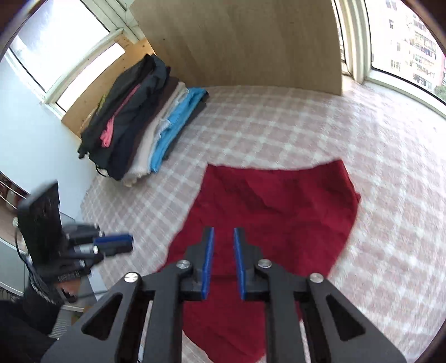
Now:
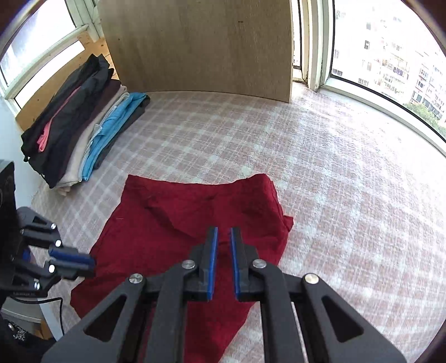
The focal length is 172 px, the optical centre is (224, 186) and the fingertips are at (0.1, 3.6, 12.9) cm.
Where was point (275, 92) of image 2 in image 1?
[328, 86]
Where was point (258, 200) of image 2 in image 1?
[336, 181]
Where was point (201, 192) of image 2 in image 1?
[285, 176]
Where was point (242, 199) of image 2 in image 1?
[323, 180]
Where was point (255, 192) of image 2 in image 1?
[333, 174]
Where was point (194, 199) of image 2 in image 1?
[280, 182]
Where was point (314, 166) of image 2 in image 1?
[370, 153]
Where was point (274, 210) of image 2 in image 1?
[349, 188]
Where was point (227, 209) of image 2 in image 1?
[311, 189]
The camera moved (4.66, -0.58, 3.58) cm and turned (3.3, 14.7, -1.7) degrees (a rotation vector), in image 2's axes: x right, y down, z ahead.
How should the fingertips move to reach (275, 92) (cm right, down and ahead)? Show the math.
Match in image 1: (328, 86)
Lens distortion: too large to triangulate
Estimated depth ≈ 26.2 cm
Right of the camera ≈ 9.0 cm
Down from the camera ≈ -16.5 cm
Offset = (right, down, depth) - fingertips = (9.0, -16.5, 26.2) - (0.1, 3.6, 12.9) = (8.9, -20.1, 13.3) cm
Between the fingers? no
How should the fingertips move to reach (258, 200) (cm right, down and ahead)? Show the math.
Match in image 1: (336, 181)
Lens distortion: too large to triangulate
Estimated depth ≈ 14.6 cm
Right of the camera ≈ 3.0 cm
Down from the camera ≈ 1.3 cm
Offset = (right, down, depth) - fingertips = (3.0, 1.3, 14.6) - (0.1, 3.6, 12.9) = (2.9, -2.3, 1.7) cm
Between the fingers? no
